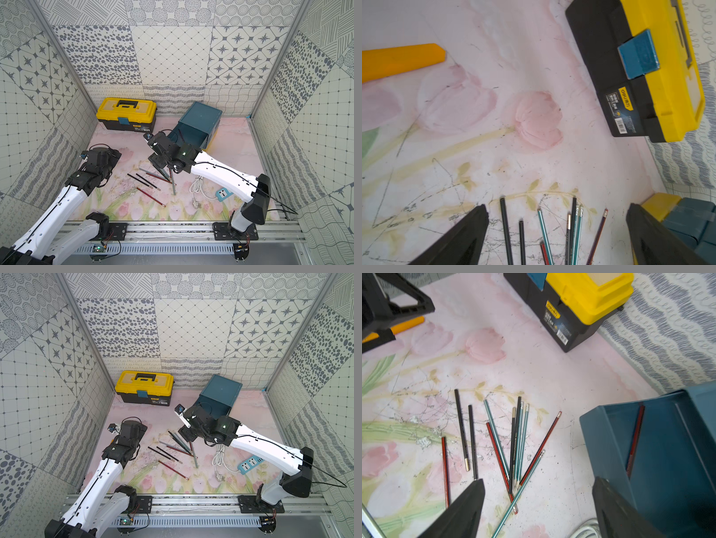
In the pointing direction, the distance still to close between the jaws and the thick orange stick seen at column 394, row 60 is 124 mm.
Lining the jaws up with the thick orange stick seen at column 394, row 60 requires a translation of 187 mm to the left and 77 mm up.
